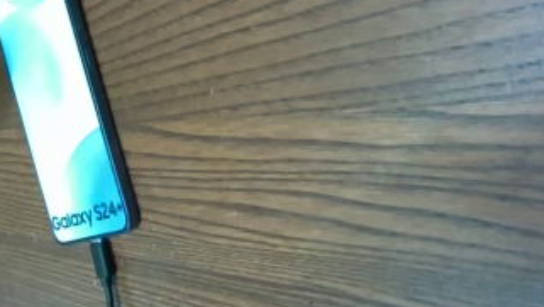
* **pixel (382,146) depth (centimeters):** 21.1
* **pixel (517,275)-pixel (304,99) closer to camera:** pixel (517,275)
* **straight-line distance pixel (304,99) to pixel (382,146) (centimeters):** 3.6
